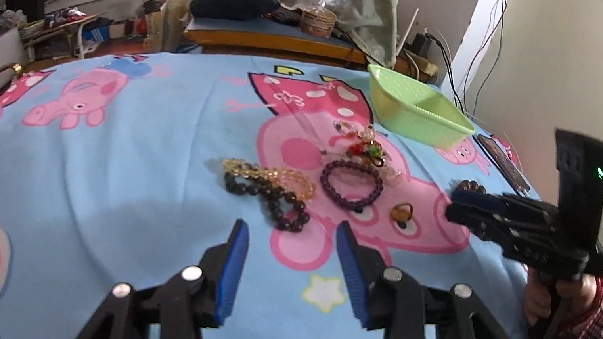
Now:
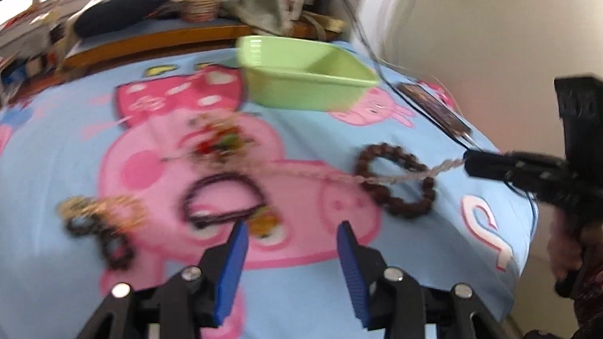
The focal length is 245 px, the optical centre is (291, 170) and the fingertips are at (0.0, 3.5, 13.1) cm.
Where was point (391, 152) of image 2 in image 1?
[476, 189]
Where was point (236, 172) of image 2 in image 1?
[373, 175]
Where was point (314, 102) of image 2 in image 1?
[425, 136]
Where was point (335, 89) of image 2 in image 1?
[445, 131]
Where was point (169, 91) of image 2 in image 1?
[307, 93]
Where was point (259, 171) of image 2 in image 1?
[394, 179]
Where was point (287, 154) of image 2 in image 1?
[411, 172]
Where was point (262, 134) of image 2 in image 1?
[392, 151]
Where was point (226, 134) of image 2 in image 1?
[370, 145]
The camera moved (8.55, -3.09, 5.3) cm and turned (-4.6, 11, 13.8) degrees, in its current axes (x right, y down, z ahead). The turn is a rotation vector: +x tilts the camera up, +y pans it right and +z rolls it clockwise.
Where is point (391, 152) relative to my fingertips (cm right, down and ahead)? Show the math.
In image 1: (476, 189)
Lens distortion: too large to triangulate
Depth by eye ≈ 24.6 cm
Right of the camera ≈ 10.7 cm
Down from the camera ≈ -1.9 cm
Offset = (right, down, depth) - fingertips = (10.7, -1.9, 24.6) - (0.0, 3.5, 13.1) = (10.7, -5.4, 11.5) cm
Between the fingers? no
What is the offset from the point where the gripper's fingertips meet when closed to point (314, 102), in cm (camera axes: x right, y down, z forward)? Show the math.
In image 1: (425, 136)
Lens distortion: too large to triangulate
Depth by eye ≈ 28.0 cm
Right of the camera ≈ 2.7 cm
Down from the camera ≈ -8.0 cm
Offset = (right, down, depth) - fingertips = (2.7, -8.0, 28.0) - (0.0, 3.5, 13.1) = (2.7, -11.5, 14.9) cm
Between the fingers? no
